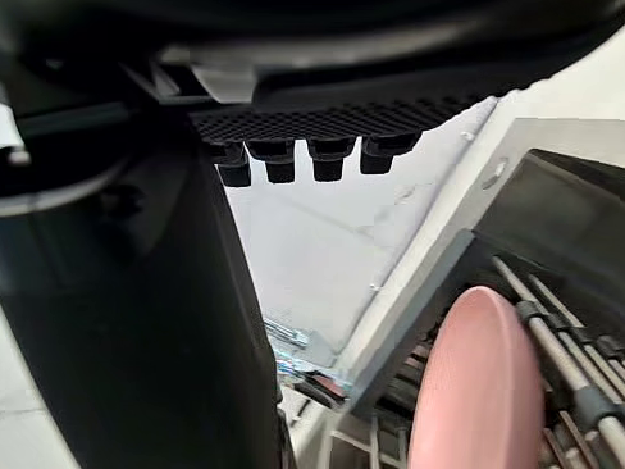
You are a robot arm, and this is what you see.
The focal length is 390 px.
the depth at pixel (296, 204)? Report lengths in m.
Answer:
about 0.512 meters
What's the camera depth reading for pixel (594, 345)? Report lengths in m.
Answer:
about 0.184 meters
Check whether pixel (404, 336) lies at a greater depth than pixel (415, 215).
Answer:
no
What distance is pixel (393, 212) from the camera at? Report lengths in m.
Answer:
about 0.499 meters
Work out which of pixel (621, 451) and pixel (392, 245) is closer to the camera.
Answer:
pixel (621, 451)
What distance separates pixel (392, 245) from pixel (296, 204)? Report lengths in m.
Answer:
about 0.137 meters
what is distance between pixel (621, 451) and pixel (594, 345)
Report lengths in m.
Answer:
about 0.060 meters
Pixel (404, 336) to pixel (415, 215), how far? Report lengths in m.
Answer:
about 0.200 meters
